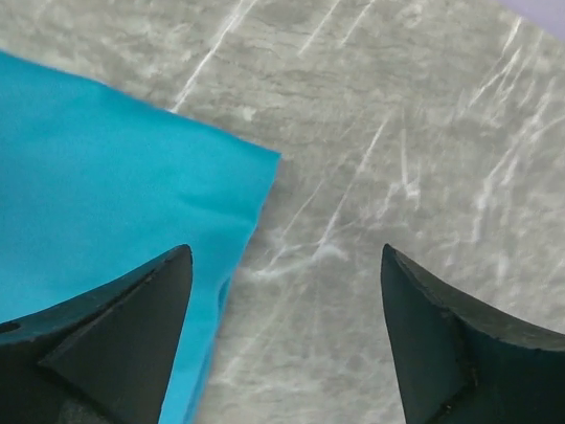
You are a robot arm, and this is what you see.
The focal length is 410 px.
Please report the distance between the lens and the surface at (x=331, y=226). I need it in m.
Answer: The surface at (x=331, y=226) sits about 0.26 metres away.
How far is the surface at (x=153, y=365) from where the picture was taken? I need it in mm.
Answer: It's about 112 millimetres away.
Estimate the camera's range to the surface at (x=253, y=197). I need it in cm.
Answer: I'd estimate 24 centimetres.
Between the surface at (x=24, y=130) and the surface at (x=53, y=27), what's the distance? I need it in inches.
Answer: Straight line: 2 inches.
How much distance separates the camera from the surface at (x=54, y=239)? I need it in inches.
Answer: Around 8 inches.
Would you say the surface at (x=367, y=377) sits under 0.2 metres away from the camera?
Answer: no
